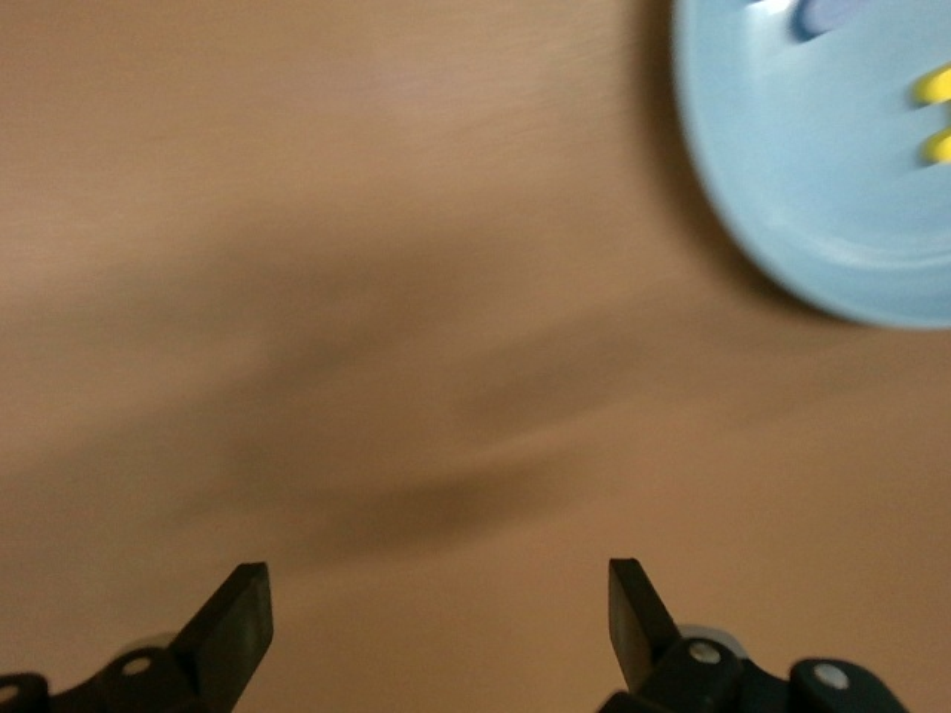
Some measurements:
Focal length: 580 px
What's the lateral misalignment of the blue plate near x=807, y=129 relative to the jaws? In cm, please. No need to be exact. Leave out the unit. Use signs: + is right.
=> 12
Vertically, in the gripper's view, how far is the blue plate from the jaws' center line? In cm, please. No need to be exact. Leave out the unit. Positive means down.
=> -13
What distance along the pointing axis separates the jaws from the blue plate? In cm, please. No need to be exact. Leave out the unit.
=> 4
